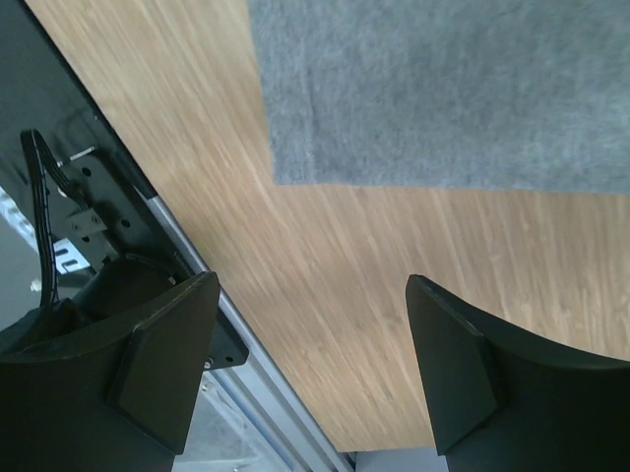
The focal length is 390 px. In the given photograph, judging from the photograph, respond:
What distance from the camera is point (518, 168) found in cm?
20.4

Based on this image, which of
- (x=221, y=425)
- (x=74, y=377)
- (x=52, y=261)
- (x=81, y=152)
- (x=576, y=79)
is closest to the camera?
(x=74, y=377)

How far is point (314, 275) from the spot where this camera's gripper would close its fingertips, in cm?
12.3

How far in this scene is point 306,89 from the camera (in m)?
0.202

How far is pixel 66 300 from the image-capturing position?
211 millimetres

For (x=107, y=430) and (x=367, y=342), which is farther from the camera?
(x=367, y=342)

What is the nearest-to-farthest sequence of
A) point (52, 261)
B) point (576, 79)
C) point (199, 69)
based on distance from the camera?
point (576, 79), point (199, 69), point (52, 261)

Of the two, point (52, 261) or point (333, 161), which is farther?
point (52, 261)

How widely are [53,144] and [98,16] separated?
0.091 meters

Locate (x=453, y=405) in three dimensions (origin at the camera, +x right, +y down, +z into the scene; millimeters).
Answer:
(35, 44, 99)

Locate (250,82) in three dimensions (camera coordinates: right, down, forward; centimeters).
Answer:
(-3.5, -8.2, 20.5)

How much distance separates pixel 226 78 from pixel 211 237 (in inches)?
4.30

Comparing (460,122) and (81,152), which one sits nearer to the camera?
(460,122)

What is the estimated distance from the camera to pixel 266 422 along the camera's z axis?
37.9cm

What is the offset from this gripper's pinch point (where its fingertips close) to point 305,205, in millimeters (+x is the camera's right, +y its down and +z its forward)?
(-4, -37, 92)

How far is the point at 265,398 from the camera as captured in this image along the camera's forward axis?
1.177 ft

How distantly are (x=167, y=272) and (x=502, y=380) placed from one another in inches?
9.58

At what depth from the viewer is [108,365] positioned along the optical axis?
73 mm

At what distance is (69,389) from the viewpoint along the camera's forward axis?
0.062 m

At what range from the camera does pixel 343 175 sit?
0.225 metres

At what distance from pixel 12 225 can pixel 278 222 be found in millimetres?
209

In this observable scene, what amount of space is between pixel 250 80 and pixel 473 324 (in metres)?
0.169

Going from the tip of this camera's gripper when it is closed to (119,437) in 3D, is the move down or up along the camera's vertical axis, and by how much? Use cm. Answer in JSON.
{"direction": "down", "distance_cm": 2.3}

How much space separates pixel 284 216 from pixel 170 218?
81 mm

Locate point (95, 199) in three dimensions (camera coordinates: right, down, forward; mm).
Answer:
(-149, -25, 258)

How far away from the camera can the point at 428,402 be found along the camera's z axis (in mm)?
122

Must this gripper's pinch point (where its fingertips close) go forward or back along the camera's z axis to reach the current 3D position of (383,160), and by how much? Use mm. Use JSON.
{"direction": "forward", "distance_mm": 67}
